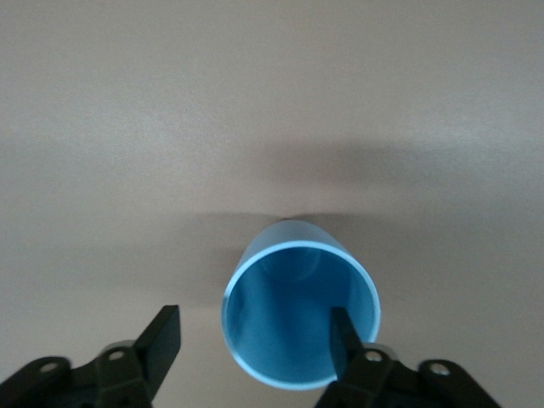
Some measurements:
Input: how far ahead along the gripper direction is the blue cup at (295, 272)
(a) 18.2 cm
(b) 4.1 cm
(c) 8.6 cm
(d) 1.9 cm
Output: (c) 8.6 cm
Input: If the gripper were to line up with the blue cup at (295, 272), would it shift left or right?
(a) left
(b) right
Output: (b) right
